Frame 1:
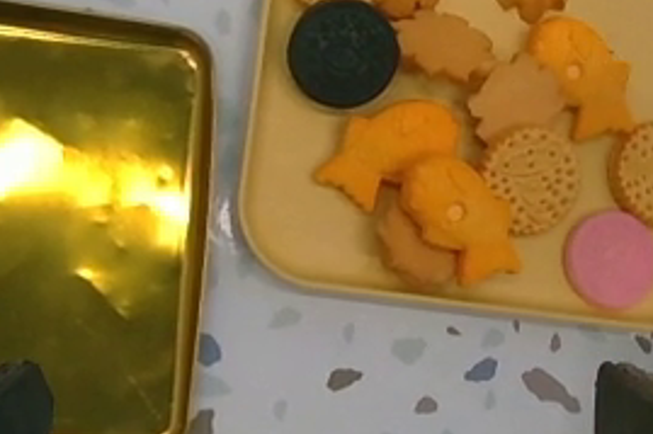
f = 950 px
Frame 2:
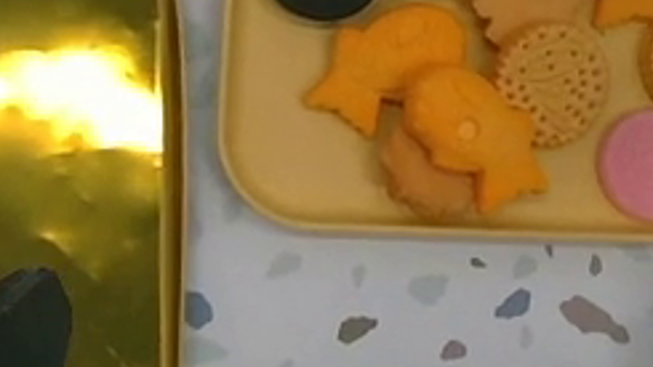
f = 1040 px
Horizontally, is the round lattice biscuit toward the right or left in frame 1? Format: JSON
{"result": "right"}
